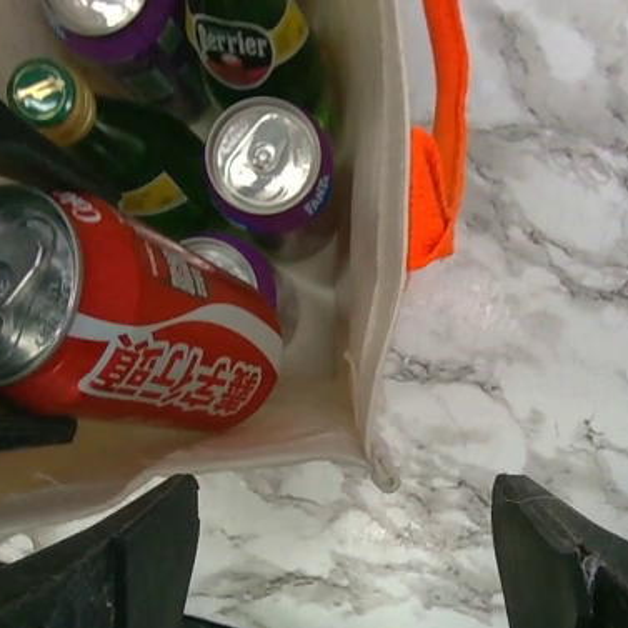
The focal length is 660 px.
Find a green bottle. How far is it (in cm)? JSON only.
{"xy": [137, 145], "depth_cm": 29.4}
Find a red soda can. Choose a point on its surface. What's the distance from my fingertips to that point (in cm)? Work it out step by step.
Where the fingertips would meet: pixel (346, 483), depth ≈ 14.9 cm
Red soda can: pixel (57, 309), depth ≈ 16.4 cm
Ahead = object depth - fingertip depth = 16.4 - 14.9 = 1.5 cm
Right of the fingertips ≈ -7.4 cm
Down from the fingertips ≈ -4.2 cm
Total distance = √(ahead² + right² + down²) = √(1.5² + (-7.4)² + (-4.2)²) = 8.6 cm
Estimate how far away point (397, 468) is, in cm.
43.8
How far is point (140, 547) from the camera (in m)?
0.11
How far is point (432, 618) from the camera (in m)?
0.44
